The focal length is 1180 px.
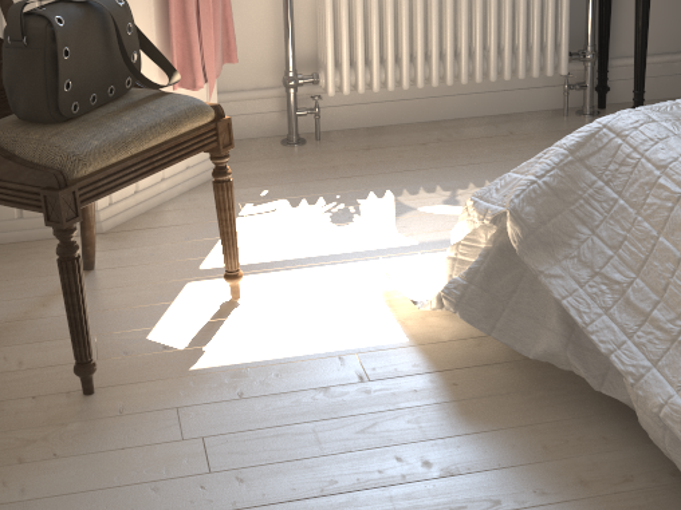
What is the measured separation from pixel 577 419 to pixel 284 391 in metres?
0.54

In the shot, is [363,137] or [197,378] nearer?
[197,378]

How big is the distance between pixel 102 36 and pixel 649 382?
1.25m

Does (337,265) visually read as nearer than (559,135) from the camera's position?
Yes

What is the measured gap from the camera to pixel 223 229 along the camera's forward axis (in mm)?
2618

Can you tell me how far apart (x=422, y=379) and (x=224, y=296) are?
22.4 inches

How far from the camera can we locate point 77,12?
90.2 inches

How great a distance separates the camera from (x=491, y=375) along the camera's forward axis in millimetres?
2356

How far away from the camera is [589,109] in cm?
386

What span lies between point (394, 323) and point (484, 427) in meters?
0.43

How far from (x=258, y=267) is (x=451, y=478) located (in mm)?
940

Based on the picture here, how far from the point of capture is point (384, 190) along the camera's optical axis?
129 inches

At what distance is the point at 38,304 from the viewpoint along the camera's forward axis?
268 centimetres

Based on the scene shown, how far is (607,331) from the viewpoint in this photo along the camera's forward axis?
1978mm

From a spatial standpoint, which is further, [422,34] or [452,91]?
[452,91]

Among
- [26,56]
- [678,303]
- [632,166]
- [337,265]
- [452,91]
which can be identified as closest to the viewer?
[678,303]

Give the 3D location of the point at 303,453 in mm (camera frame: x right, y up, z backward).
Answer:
(-65, -339, -2128)

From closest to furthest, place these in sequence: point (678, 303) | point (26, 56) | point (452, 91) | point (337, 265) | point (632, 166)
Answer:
point (678, 303) < point (632, 166) < point (26, 56) < point (337, 265) < point (452, 91)

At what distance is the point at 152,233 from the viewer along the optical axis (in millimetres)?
3046

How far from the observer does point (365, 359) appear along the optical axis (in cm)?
242

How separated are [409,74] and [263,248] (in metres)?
0.95

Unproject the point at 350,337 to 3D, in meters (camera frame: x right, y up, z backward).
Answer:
(0.02, -0.17, -2.51)

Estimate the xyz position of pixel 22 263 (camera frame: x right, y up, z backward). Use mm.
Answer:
(-774, -18, -2896)
